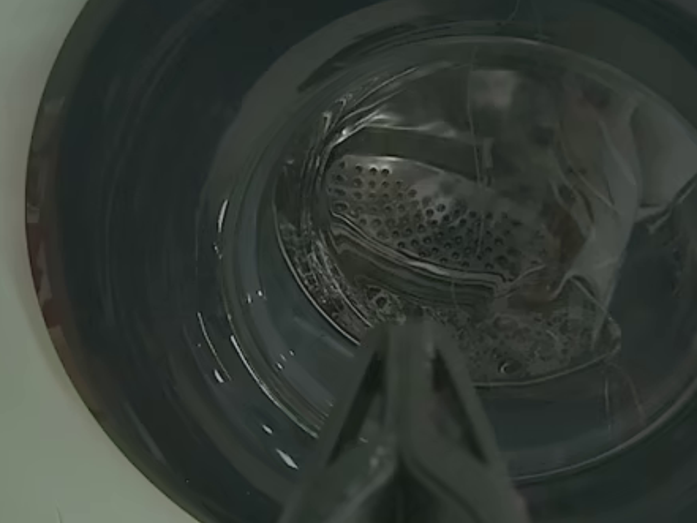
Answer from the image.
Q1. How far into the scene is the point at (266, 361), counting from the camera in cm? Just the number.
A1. 49.9

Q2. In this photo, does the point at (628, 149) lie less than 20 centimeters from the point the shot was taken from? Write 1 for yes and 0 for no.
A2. 0

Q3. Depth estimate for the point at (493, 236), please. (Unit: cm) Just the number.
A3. 47.9

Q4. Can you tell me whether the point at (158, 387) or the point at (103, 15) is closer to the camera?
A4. point at (103, 15)

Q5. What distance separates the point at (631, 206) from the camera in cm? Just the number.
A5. 43.1

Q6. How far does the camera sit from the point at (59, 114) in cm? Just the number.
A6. 40.1

